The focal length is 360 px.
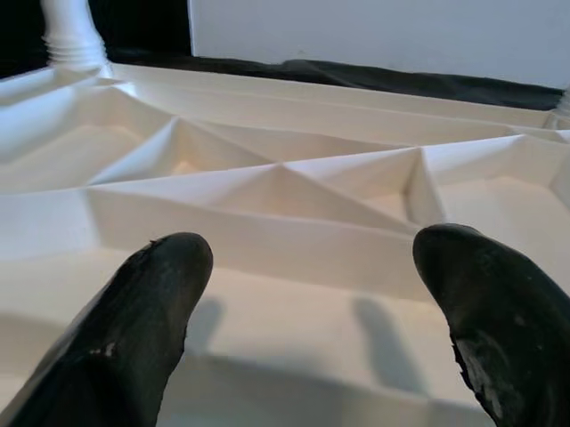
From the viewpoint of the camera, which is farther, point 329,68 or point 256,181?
point 329,68

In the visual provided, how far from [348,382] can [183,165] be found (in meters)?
0.190

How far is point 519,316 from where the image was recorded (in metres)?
0.063

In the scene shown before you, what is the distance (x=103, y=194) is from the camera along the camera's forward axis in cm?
16.8

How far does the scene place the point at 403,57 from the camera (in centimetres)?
61.1

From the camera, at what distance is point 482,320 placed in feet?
0.233

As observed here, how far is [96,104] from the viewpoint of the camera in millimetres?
291

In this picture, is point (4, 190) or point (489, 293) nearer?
point (489, 293)

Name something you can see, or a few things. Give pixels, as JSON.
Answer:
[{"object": "underside", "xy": [285, 191]}]

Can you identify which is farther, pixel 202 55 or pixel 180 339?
pixel 202 55

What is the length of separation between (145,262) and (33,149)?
0.714 ft

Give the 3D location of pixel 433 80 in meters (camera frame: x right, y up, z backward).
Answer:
(0.245, 0.214, -0.594)

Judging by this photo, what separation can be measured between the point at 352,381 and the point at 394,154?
0.471 feet

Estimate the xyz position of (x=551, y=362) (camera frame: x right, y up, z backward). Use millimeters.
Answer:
(43, -25, -58)

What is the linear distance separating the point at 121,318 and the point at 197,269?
3.1 cm

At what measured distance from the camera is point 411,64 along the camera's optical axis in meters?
0.614

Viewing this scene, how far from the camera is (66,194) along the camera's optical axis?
0.537 ft

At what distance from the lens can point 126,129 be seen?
0.897ft
